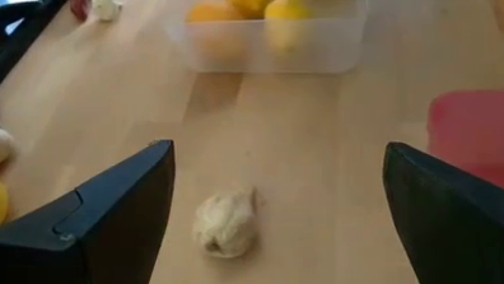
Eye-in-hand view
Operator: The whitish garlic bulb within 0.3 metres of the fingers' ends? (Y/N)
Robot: Y.
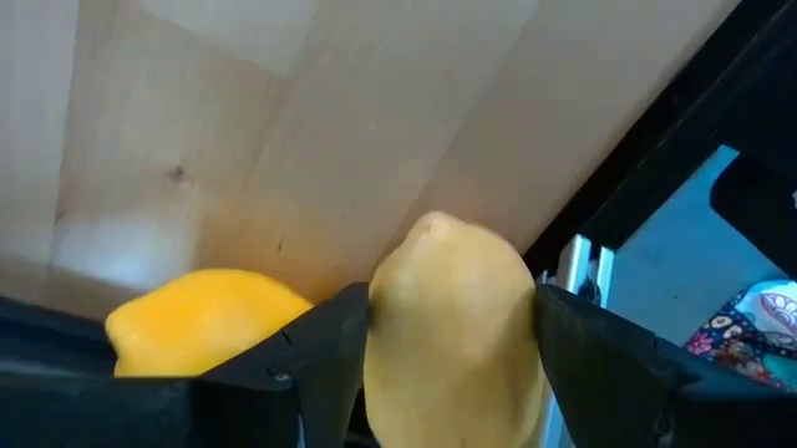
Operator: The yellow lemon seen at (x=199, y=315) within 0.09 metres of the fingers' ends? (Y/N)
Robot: Y.
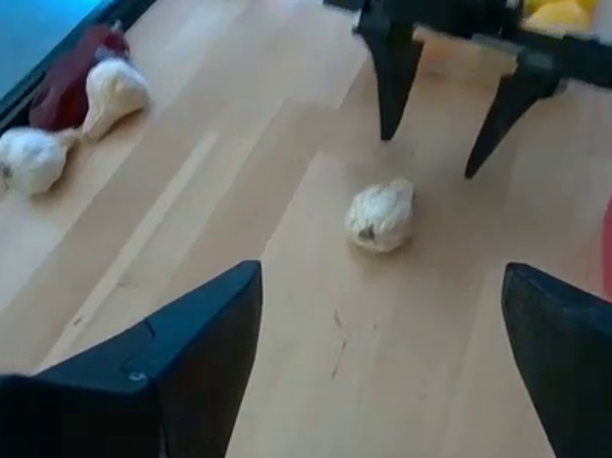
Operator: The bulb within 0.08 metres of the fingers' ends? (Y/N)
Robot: N.
